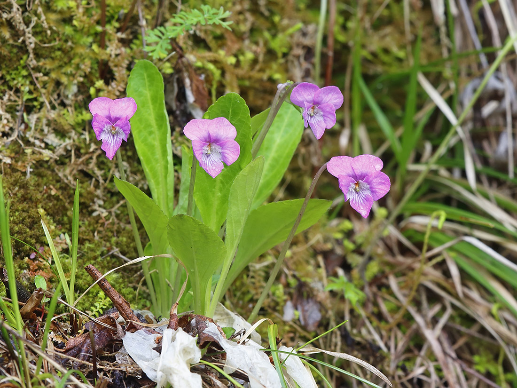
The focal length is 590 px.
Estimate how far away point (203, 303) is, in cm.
20.1
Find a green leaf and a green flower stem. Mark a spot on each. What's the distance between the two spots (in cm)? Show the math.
Green leaf: pixel (238, 217), depth ≈ 19.7 cm
Green flower stem: pixel (137, 234), depth ≈ 20.9 cm
Gap across the image ≈ 3.7 cm
Depth gap = 20.9 − 19.7 = 1.2 cm
Distance = √(gap across the image² + depth gap²) = √(3.7² + 1.2²) = 3.9 cm
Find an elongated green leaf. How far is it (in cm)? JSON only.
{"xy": [152, 133], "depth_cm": 21.8}
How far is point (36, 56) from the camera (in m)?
0.24
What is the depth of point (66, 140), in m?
0.24
